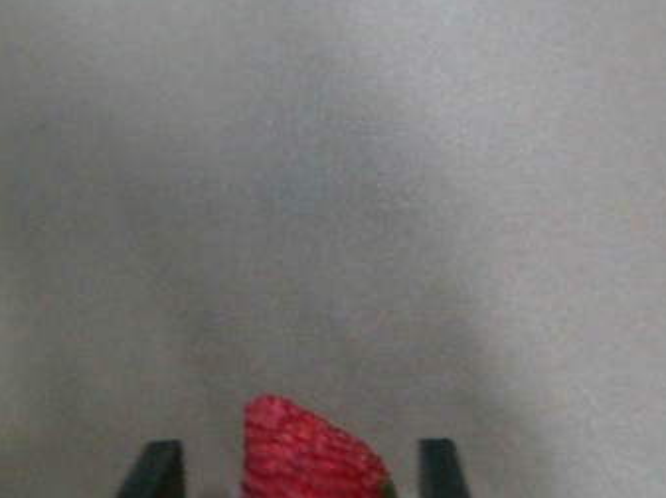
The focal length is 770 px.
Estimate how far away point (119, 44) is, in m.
0.210
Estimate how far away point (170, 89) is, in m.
0.204
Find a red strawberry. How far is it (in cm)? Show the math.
Position in the image: (317, 491)
Opposite edges: (244, 485), (392, 489)
Size in the image = √((392 - 244)² + (489 - 485)²) = 148 px
Actual size ≈ 3.2 cm
Distance = focal length × actual size / size in the image = 770 × 3.2 / 148 = 16.6 cm
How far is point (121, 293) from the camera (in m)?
0.190
